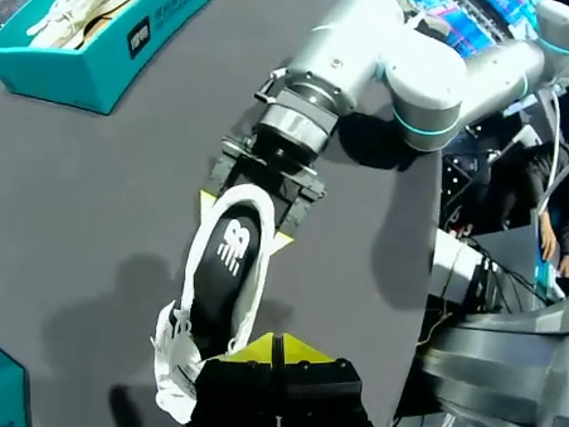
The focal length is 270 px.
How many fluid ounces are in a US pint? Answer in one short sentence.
A US pint has 16 US fluid ounces.
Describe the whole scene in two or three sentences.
A white shoe with a dark insole lies on a grey surface, between a gripper at the bottom edge and the gripper of a white robot arm reaching in from the top right. A teal box holding something white is at the top left, and part of another teal object shows at the left edge. Cables, equipment and part of a person can be seen off to the right.
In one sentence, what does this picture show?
It shows a robot arm and a second gripper at either end of a white shoe on a grey surface, with a teal box nearby.
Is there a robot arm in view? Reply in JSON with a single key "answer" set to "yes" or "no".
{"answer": "yes"}
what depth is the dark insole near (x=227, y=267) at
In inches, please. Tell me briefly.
11.6 in or so.
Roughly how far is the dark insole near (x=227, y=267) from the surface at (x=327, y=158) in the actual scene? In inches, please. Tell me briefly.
Around 9.3 in, point to point.
